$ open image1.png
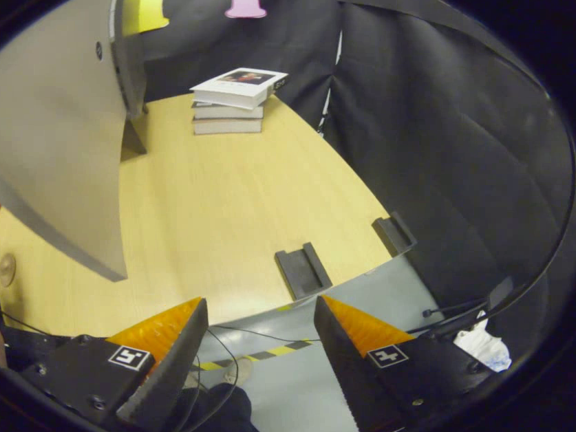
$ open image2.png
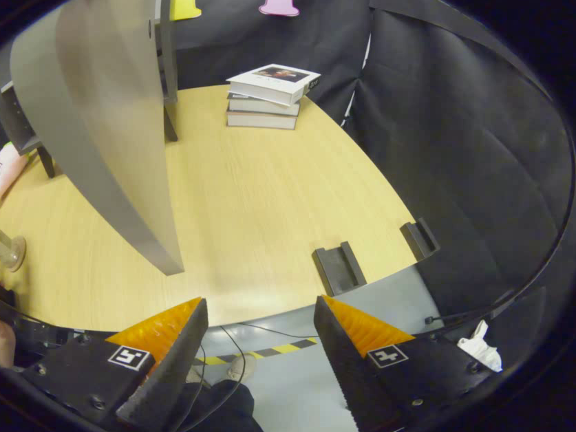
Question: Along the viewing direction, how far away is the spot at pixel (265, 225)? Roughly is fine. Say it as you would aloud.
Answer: three hundred twenty-seven millimetres

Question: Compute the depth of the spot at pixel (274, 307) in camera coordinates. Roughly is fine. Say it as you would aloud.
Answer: two hundred fifty-eight millimetres

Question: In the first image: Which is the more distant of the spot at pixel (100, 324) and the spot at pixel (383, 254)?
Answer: the spot at pixel (383, 254)

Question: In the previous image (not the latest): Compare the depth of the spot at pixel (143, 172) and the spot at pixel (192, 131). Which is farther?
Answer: the spot at pixel (192, 131)

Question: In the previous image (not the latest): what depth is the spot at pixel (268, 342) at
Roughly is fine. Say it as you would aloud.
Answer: eight hundred twenty-eight millimetres

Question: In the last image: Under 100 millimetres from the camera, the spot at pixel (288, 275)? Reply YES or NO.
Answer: NO

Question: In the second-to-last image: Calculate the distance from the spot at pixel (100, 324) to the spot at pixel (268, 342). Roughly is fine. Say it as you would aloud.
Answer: eight hundred eight millimetres

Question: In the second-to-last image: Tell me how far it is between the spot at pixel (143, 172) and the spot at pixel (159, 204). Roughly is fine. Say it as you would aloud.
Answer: one hundred thirteen millimetres

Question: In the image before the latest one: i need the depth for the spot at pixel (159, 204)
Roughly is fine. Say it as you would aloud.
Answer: three hundred twenty-nine millimetres

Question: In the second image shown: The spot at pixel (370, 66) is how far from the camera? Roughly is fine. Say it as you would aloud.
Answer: seven hundred seventy-seven millimetres

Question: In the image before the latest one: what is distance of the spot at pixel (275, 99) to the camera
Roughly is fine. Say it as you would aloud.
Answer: six hundred ten millimetres

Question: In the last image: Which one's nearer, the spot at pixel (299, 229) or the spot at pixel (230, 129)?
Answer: the spot at pixel (299, 229)

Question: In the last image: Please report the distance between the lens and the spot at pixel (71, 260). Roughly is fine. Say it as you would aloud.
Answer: two hundred twenty millimetres

